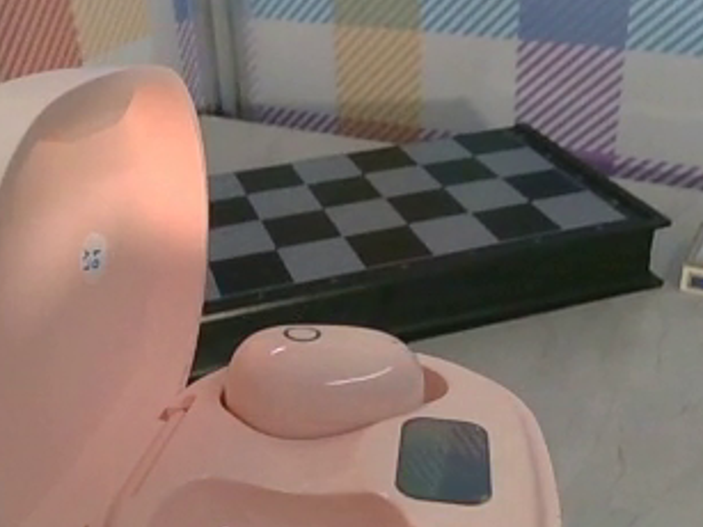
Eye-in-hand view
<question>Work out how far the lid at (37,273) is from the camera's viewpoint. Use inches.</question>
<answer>About 3.1 in.</answer>
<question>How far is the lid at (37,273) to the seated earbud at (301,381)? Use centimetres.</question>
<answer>About 2.7 cm.</answer>
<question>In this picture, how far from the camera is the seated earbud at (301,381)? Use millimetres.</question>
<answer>About 88 mm.</answer>
